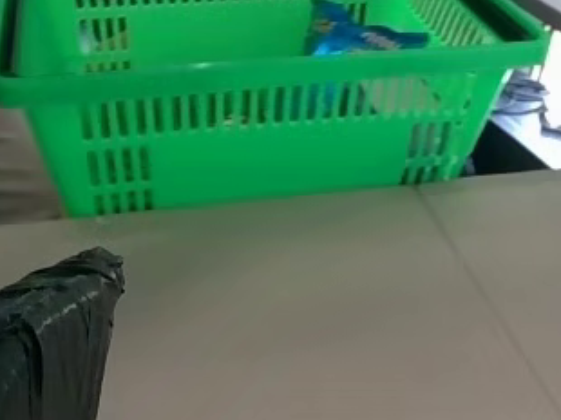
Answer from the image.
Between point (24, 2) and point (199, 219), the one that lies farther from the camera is point (24, 2).
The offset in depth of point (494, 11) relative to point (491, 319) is 14.3 cm.
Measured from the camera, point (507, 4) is 57.4 cm away.
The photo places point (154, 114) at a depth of 47.6 cm.
